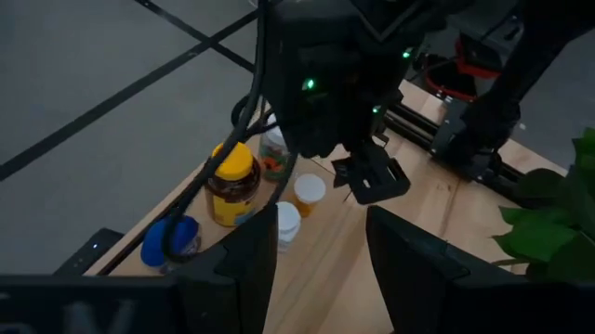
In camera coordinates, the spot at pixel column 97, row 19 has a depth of 74.4 in.
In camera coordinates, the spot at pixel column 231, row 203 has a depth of 14.6 in.
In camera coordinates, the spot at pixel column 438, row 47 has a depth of 89.6 in.
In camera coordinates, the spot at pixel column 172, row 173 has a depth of 56.3 in.
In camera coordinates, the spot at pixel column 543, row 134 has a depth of 79.3 in.
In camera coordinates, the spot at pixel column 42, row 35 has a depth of 68.0 in.
